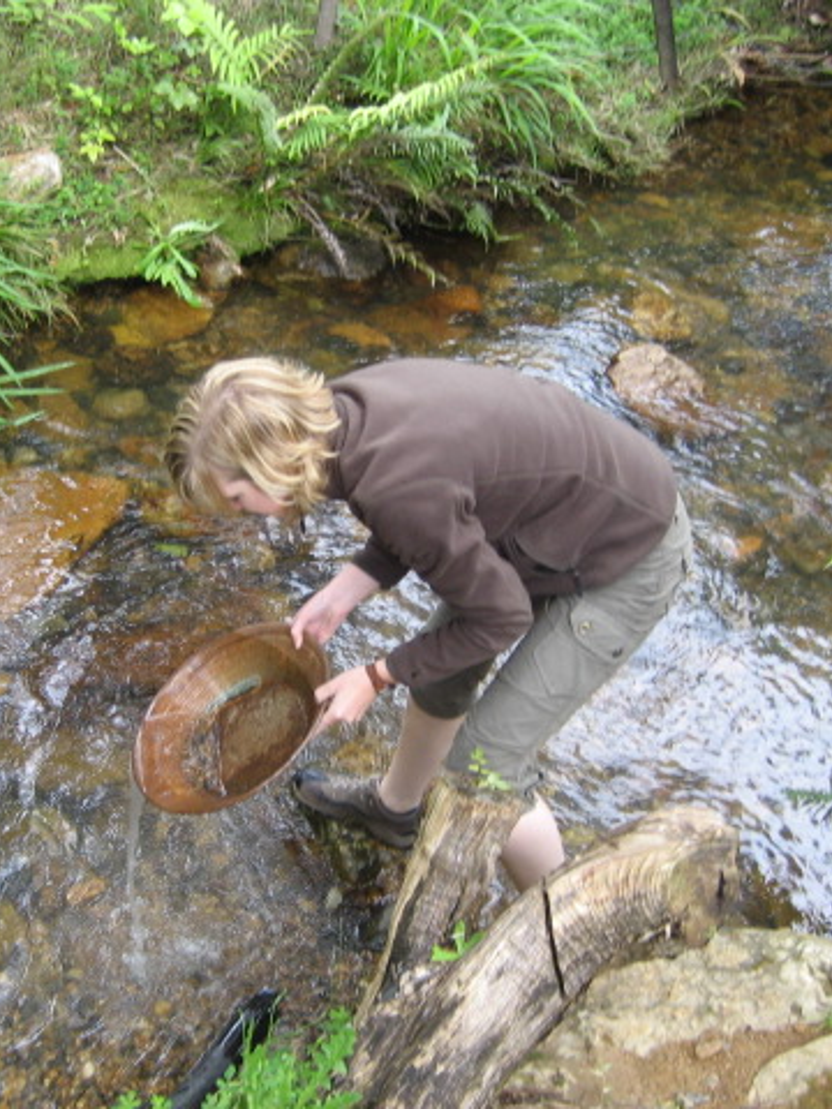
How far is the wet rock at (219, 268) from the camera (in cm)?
452.3
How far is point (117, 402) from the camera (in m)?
4.00
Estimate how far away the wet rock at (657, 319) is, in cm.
462.5
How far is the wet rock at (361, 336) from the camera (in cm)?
443.8
